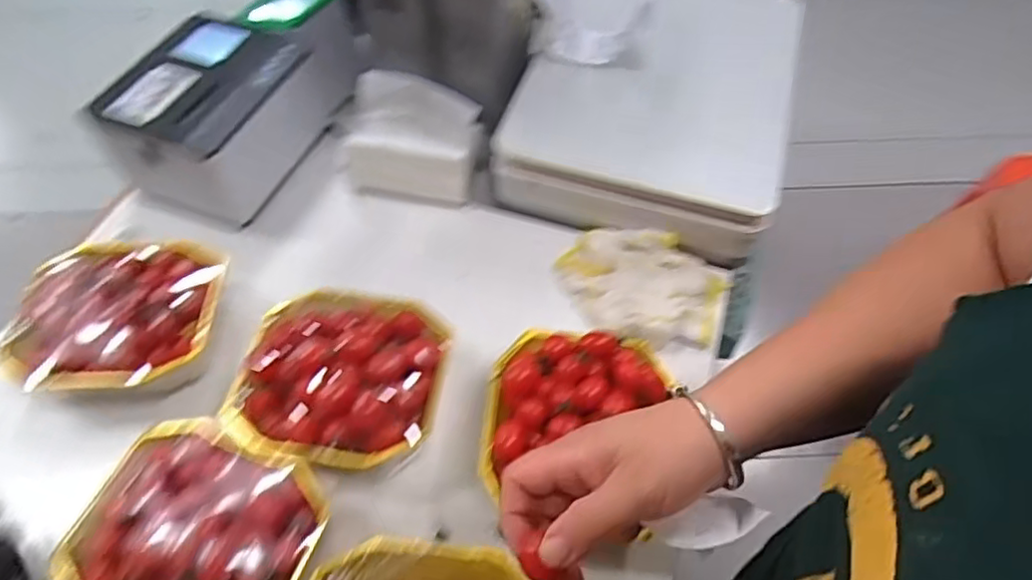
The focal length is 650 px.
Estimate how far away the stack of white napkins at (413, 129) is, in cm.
64.6
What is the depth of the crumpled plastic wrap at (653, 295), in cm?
59.4
